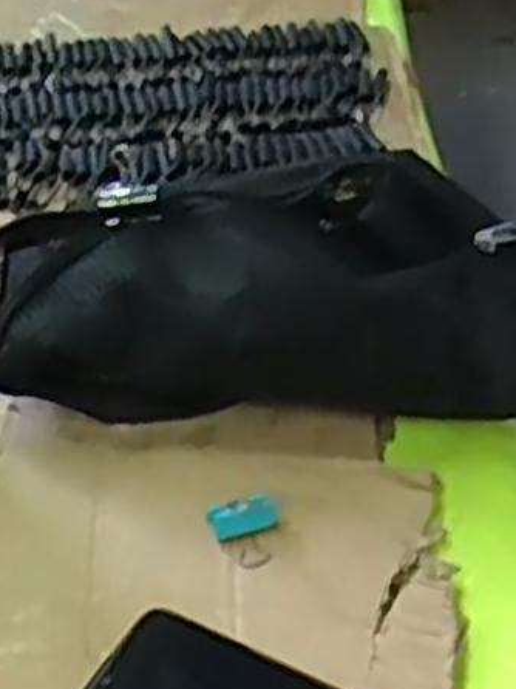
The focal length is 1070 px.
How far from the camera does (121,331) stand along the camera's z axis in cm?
45.3

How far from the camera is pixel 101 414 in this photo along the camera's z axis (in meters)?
0.49

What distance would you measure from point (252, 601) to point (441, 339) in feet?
0.46

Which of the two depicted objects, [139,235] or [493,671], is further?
[139,235]

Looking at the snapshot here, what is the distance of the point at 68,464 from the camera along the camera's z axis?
1.530 ft

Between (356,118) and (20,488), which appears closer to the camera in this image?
(20,488)

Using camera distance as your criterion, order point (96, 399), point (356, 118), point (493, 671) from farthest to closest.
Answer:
point (356, 118) → point (96, 399) → point (493, 671)

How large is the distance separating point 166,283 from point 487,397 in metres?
0.15

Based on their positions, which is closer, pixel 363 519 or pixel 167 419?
pixel 363 519

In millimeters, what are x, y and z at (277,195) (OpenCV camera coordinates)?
(8, -64, 466)

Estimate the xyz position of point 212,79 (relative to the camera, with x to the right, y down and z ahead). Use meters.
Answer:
(-0.032, -0.182, 0.744)

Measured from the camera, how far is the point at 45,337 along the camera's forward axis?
44.4cm

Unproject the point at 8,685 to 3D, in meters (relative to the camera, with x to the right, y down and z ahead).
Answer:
(-0.090, 0.123, 0.377)

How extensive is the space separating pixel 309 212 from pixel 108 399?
12.1 cm

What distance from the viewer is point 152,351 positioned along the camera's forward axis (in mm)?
454

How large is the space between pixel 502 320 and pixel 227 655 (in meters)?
0.19

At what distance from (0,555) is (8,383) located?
77 millimetres

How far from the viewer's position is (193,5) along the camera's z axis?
35.48 inches

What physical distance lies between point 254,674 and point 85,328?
0.16m

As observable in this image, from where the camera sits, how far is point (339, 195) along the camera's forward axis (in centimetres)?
46.1

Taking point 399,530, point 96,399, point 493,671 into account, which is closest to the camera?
point 493,671

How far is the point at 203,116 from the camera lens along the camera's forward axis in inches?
27.68

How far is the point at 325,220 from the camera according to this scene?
1.516 feet
